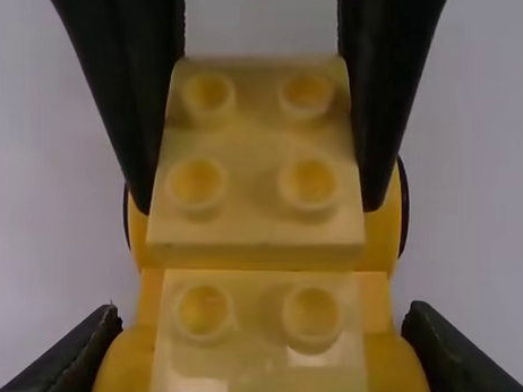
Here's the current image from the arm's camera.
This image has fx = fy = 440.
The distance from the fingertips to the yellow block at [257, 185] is 4.1 centimeters.
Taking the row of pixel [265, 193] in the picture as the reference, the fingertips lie below it.
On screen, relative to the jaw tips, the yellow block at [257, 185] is higher.
